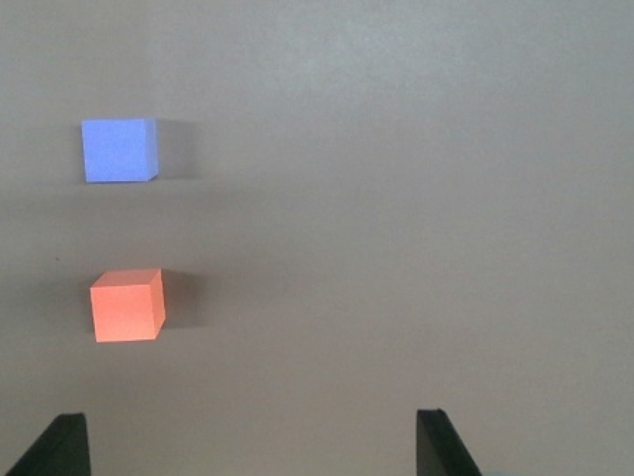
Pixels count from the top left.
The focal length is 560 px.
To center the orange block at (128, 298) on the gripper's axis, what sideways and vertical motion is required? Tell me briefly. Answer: You'd move 151 mm to the left and 70 mm down.
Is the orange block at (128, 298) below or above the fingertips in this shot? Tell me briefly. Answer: The orange block at (128, 298) appears above the fingertips in the shot.
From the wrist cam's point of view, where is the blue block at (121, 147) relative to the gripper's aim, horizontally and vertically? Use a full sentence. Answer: You point straight at the blue block at (121, 147) after moving 149 mm to the left and 84 mm up.
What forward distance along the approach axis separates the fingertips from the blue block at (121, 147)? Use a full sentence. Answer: The forward distance from the fingertips along the gripper's axis to the blue block at (121, 147) is 389 mm.
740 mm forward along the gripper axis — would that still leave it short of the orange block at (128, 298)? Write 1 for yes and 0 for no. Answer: 0
